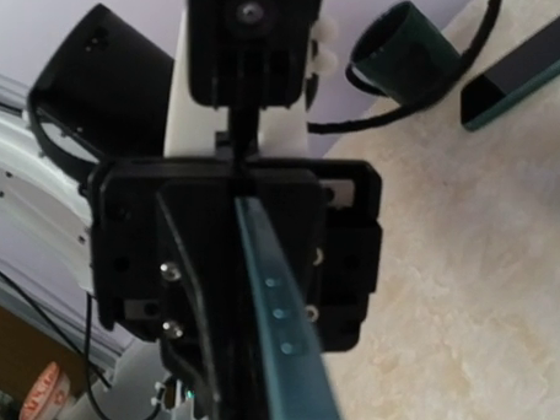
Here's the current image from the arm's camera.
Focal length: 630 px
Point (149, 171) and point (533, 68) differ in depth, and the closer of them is point (149, 171).
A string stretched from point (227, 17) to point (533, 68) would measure 41 cm.
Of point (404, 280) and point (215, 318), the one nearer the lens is point (215, 318).
